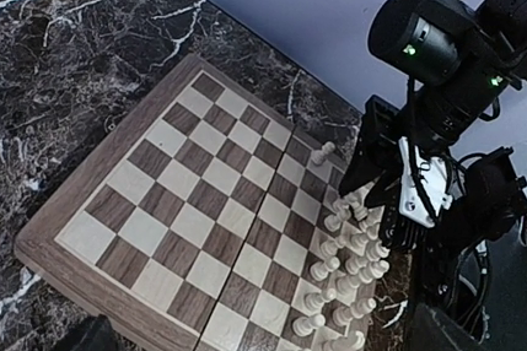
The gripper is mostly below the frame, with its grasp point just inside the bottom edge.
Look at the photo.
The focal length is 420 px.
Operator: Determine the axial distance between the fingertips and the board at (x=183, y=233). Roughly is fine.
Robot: About 19 cm.
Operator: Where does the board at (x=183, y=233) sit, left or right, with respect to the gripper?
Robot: Left.
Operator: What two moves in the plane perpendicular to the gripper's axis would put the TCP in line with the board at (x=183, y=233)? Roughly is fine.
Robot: 6 cm to the left / 12 cm down.
